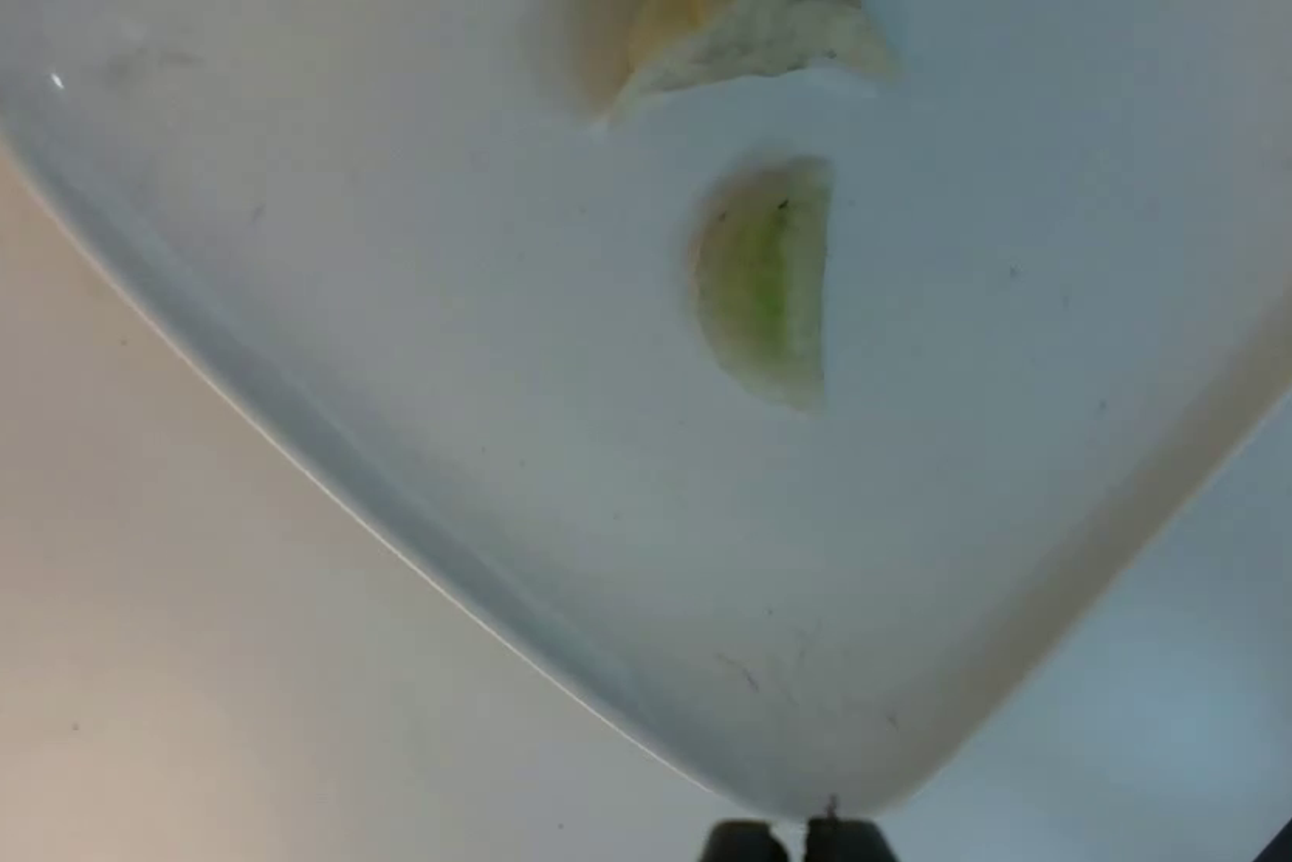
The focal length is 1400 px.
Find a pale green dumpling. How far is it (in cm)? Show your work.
Pixel: (758, 272)
Endpoints: (757, 394), (766, 172)
Size in the image = sqrt((766 - 757)**2 + (394 - 172)**2) = 222 px
Real size ~ 4.4 cm
Depth = focal length * real size / size in the image = 1400 * 4.4 / 222 = 27.7 cm
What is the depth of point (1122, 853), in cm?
33.1
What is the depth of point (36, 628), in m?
0.250
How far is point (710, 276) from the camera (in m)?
0.276
